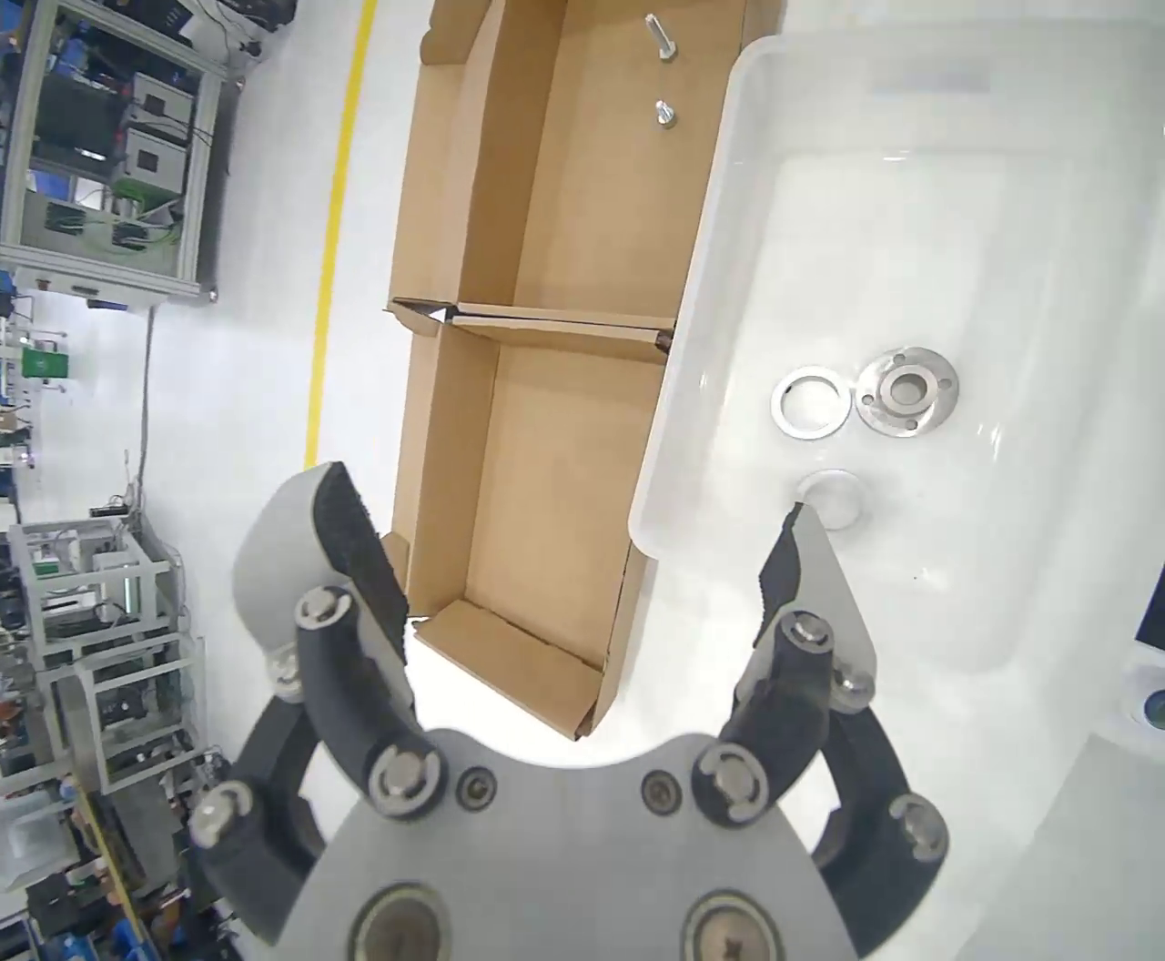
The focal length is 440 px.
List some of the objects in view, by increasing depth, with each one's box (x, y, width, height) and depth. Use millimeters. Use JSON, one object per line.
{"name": "silver metal bolt", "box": [698, 744, 70, 80], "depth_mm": 58}
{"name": "silver metal bolt", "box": [889, 794, 60, 69], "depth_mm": 60}
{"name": "silver metal bolt", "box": [189, 781, 65, 68], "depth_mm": 63}
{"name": "silver metal bolt", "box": [831, 655, 45, 59], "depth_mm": 77}
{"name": "silver metal bolt", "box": [778, 611, 55, 42], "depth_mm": 81}
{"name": "clear plastic bin", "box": [630, 24, 535, 649], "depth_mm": 243}
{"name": "silver metal ring", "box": [854, 347, 105, 90], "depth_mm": 264}
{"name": "brown cardboard box", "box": [385, 0, 394, 737], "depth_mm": 395}

